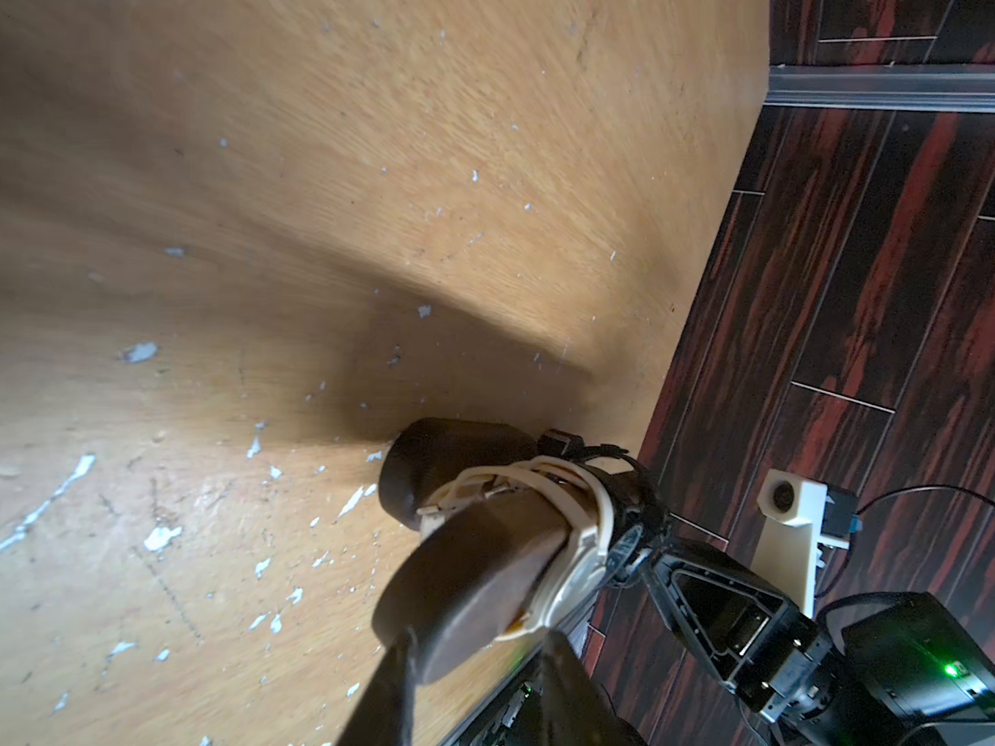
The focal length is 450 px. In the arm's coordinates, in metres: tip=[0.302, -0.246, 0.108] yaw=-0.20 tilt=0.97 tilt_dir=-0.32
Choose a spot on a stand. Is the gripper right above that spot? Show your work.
Stand: at (467, 589)
Where the gripper would land: (221, 471)
Offset right in the image ≈ 0.017 m
Offset up in the image ≈ -0.011 m
Image right, in the arm's axes = (cos(yaw), sin(yaw)) = (cos(-0.20), sin(-0.20)) = (0.980, -0.199)
Image up, in the arm's axes = (-sin(yaw), cos(yaw)) = (0.199, 0.980)
Move = offset right × image right + offset up × image up = 0.017 × (0.980, -0.199) + (-0.011) × (0.199, 0.980) = (0.014, -0.014) m
Goal = tip + move = (0.302, -0.246) + (0.014, -0.014) = (0.316, -0.260) m
Distance to move = √(0.014² + (-0.014)²) = 0.01980 m
Lined up (within 0.02 m)? 0.01980 < 0.02, so yes
